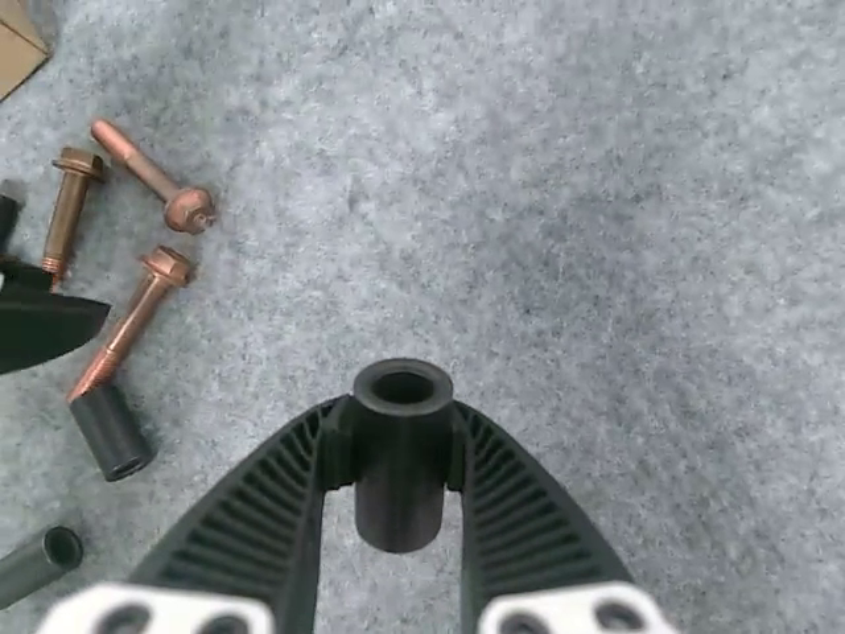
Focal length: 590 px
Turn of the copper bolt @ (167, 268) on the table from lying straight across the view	58°
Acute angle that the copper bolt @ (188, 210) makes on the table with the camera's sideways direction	36°
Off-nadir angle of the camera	15°
